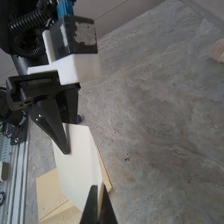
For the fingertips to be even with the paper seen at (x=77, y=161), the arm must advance 2.8 in.
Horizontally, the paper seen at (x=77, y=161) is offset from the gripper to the left.
